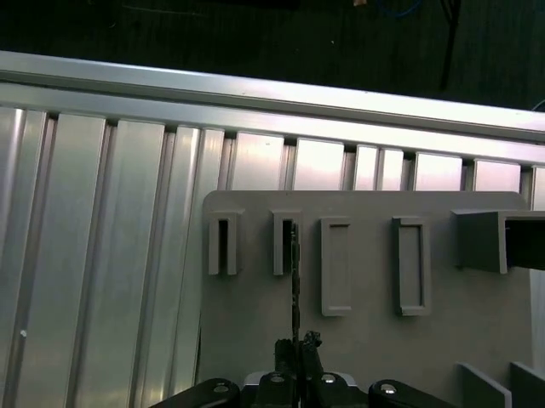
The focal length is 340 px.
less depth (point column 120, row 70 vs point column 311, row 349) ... point column 311, row 349
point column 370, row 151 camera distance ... 22.1 cm
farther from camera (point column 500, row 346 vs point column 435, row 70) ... point column 435, row 70
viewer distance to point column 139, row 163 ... 21.7 cm
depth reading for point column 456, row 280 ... 21.1 cm
